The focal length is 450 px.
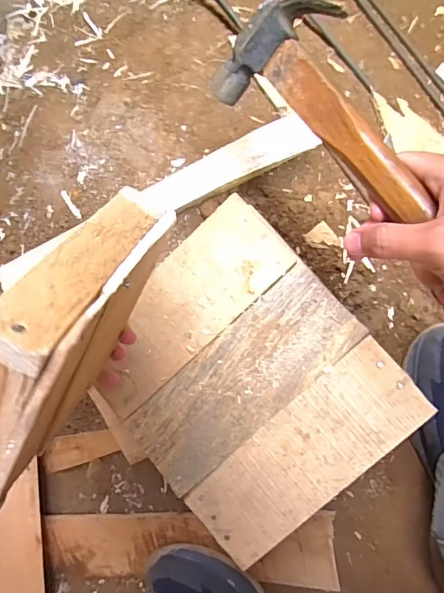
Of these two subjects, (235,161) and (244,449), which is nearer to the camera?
(244,449)

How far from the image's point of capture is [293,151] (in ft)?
1.575

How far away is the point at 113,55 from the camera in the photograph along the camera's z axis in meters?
0.607

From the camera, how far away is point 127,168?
1.729 ft

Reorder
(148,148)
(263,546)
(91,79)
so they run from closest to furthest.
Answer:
1. (263,546)
2. (148,148)
3. (91,79)

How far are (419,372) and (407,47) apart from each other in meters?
0.416

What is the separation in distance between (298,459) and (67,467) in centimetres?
34.6

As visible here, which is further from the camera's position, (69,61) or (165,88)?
(69,61)

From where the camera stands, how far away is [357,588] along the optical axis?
47.9 cm

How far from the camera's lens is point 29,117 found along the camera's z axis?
599 mm

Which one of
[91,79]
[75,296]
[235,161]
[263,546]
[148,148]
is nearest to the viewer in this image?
[75,296]

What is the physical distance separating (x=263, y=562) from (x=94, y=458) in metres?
0.243

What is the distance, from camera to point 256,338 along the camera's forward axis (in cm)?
41.9

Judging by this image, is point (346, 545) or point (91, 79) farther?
point (91, 79)

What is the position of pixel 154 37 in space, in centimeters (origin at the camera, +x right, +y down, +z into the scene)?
(-8.7, -33.9, 59.8)

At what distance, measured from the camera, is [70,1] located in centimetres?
63.6

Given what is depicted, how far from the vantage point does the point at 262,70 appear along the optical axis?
30.2 cm

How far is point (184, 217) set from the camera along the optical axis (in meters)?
0.509

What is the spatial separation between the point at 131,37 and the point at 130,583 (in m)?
0.711

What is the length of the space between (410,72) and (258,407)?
46.3 cm

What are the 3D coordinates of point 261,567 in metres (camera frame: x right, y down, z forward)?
(0.046, 0.316, 0.521)

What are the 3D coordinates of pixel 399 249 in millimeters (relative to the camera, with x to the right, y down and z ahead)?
(104, -28, 262)

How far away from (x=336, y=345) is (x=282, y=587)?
1.090 ft
